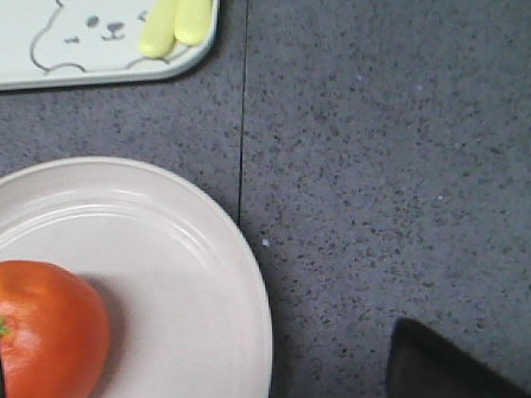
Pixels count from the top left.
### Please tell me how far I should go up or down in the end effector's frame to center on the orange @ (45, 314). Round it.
down 2 in

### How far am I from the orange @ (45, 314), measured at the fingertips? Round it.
5 in

